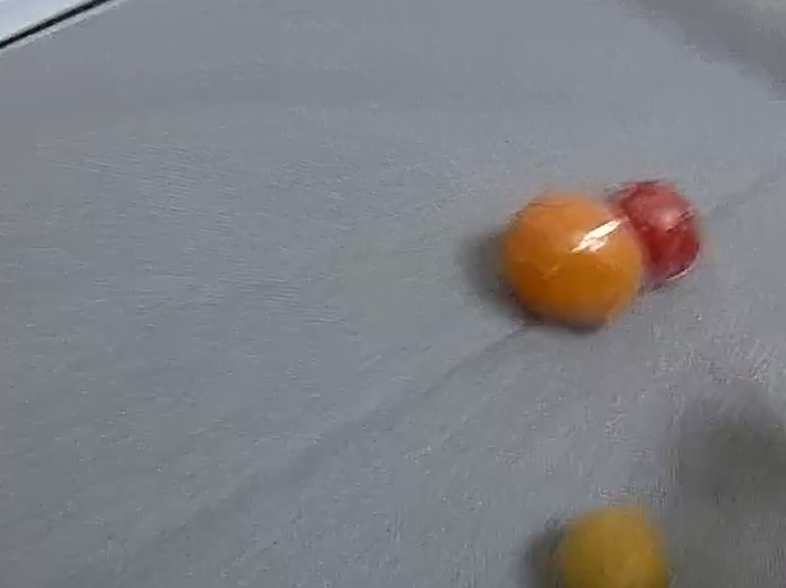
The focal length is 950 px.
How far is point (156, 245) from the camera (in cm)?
26.0
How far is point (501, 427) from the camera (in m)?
0.23
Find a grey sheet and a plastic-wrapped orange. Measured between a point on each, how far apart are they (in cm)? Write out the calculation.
Grey sheet: pixel (125, 316), depth ≈ 24.6 cm
Plastic-wrapped orange: pixel (571, 252), depth ≈ 24.1 cm
Difference in the image plane ≈ 11.9 cm
Depth difference = 24.6 − 24.1 = 0.5 cm
Total distance = √(difference in the image plane² + depth difference²) = √(11.9² + 0.5²) = 11.9 cm
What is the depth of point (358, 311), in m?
0.25
